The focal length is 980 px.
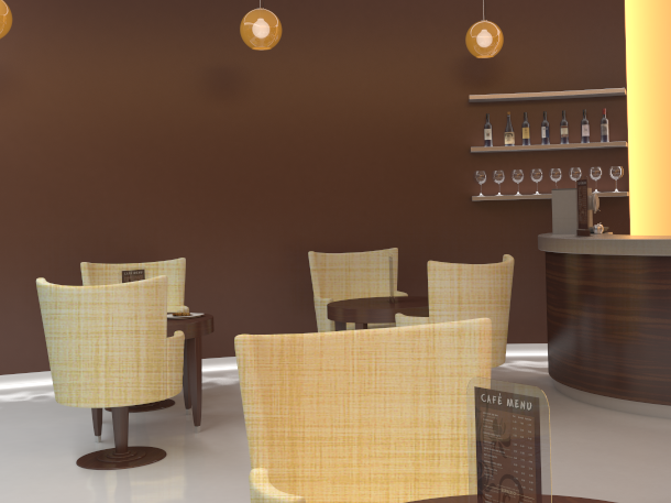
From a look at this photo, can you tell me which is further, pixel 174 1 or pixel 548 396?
pixel 174 1

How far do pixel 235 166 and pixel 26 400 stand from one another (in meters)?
2.52

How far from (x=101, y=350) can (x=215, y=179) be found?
3.45 meters

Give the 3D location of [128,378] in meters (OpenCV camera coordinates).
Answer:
(-1.07, 0.65, 5.16)

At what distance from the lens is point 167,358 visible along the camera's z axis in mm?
5294

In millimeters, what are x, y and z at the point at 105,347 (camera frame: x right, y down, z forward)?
(-1177, 489, 5114)

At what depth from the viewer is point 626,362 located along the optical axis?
600cm

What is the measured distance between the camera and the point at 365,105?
8.53m

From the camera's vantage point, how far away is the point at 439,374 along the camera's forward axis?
2.80 m

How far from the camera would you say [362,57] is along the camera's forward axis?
851 centimetres

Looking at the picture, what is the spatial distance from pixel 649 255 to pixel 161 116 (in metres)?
4.31

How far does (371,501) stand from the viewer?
2811 millimetres

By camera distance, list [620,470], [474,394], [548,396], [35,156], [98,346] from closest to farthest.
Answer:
[474,394] < [620,470] < [98,346] < [548,396] < [35,156]

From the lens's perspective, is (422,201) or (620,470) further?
(422,201)

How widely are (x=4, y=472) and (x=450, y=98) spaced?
492cm

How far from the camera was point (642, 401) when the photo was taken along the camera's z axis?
5925 millimetres

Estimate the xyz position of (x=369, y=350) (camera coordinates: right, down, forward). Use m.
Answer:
(0.10, 0.29, 2.84)

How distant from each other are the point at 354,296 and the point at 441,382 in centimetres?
503

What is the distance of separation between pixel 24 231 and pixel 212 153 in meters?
1.63

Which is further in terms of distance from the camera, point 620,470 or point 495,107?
point 495,107

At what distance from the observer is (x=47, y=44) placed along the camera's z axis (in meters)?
7.99

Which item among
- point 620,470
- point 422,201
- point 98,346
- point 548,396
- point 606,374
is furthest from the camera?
point 422,201

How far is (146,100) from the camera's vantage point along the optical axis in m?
8.22
